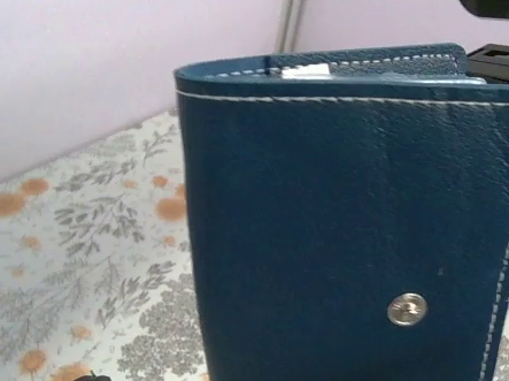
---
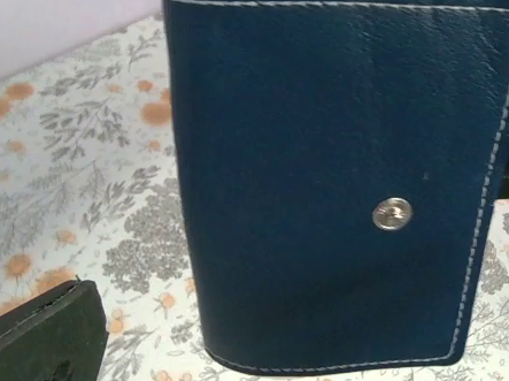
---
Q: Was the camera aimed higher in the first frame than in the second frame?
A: yes
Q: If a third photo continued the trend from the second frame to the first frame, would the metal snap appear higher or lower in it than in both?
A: lower
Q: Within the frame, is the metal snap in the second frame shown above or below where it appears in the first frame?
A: above
